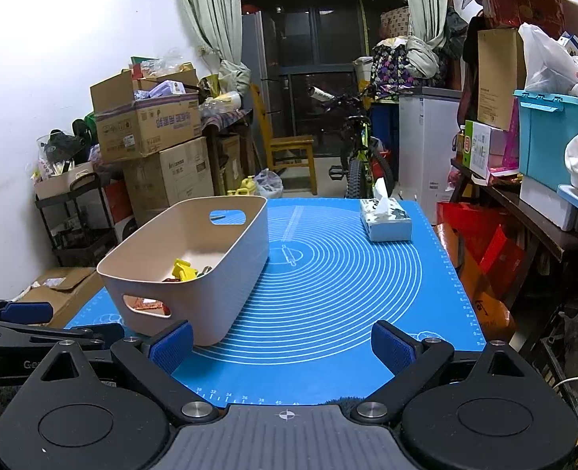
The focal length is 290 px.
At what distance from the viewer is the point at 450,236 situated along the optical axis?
80.5 cm

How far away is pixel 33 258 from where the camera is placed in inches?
39.09

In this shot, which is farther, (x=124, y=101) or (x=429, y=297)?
(x=124, y=101)

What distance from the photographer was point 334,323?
39.2cm

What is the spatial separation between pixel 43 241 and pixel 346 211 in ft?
4.416

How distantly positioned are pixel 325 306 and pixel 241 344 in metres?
0.134

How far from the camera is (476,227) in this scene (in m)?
1.038

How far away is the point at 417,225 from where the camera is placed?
651mm

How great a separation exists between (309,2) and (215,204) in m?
3.297

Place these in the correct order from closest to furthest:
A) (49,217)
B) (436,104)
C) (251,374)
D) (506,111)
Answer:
(251,374) → (506,111) → (49,217) → (436,104)

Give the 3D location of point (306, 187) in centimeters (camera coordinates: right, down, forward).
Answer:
(14.7, -39.3, 245.5)

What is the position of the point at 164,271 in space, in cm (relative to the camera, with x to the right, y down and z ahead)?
(-23.3, 6.6, 52.1)

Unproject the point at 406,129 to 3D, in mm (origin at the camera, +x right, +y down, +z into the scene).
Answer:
(776, -711, 1780)

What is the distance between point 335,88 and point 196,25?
173.1 cm

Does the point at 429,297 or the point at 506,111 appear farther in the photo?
the point at 506,111

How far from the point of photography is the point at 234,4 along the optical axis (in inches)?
67.06

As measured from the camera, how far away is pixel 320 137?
3.279 metres

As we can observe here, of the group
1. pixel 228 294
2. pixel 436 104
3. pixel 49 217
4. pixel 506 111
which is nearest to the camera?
pixel 228 294

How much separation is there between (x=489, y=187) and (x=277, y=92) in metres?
2.429

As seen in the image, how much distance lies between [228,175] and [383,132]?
127.3 cm

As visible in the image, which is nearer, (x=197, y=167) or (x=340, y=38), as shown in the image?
(x=197, y=167)

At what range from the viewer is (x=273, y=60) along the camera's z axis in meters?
2.612

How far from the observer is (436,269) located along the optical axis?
0.482 metres
